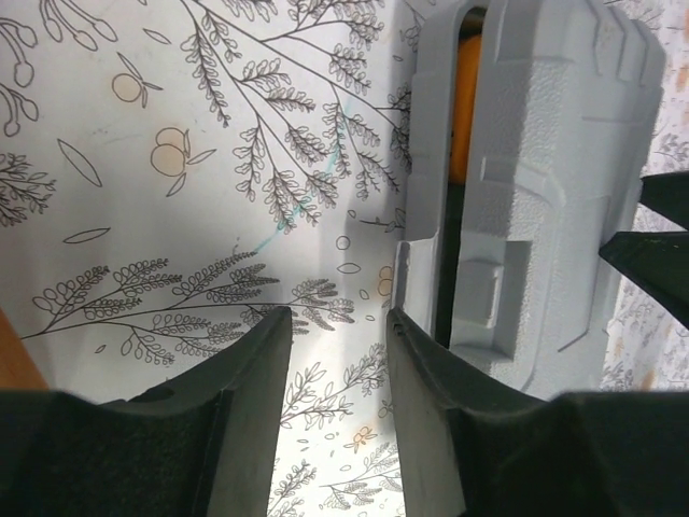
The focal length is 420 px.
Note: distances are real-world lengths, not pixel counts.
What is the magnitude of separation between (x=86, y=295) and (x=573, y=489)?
12.0 cm

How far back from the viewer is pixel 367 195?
0.533ft

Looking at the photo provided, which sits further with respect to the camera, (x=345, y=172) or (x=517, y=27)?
(x=345, y=172)

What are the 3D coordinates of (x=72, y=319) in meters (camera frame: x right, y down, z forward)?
(-0.074, 0.015, 0.112)

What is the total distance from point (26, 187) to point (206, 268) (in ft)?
0.16

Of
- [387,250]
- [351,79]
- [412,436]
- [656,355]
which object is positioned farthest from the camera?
[656,355]

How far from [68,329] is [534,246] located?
0.465 ft

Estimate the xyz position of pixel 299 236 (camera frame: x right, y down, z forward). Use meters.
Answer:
(-0.017, -0.010, 0.149)

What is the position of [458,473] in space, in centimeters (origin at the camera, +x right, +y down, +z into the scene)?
(1.6, 2.9, 5.8)

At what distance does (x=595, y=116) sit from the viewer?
143 mm

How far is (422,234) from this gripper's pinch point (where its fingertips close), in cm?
4.8

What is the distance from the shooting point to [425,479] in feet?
0.26

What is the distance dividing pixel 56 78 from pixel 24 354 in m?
0.07

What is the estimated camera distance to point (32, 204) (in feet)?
0.33

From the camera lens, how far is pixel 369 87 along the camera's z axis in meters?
0.15

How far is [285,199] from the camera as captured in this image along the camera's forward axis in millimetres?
142

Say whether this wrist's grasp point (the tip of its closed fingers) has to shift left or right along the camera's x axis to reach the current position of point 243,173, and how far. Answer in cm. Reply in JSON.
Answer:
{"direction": "left", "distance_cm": 2.9}

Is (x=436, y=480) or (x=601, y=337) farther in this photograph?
(x=601, y=337)

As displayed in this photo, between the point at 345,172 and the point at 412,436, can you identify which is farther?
the point at 345,172

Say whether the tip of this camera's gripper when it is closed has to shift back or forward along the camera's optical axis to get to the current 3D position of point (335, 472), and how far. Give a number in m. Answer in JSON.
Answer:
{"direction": "forward", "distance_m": 0.041}

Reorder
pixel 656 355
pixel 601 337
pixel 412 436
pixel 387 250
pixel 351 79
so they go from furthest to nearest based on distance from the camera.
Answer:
pixel 656 355
pixel 601 337
pixel 387 250
pixel 351 79
pixel 412 436

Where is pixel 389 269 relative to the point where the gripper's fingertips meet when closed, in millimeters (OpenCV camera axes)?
(22, -16, 30)

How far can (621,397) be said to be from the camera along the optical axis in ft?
0.11

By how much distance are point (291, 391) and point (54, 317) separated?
85mm

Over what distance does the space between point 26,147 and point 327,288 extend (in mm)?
101

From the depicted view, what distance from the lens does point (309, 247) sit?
0.500ft

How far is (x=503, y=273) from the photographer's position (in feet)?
0.47
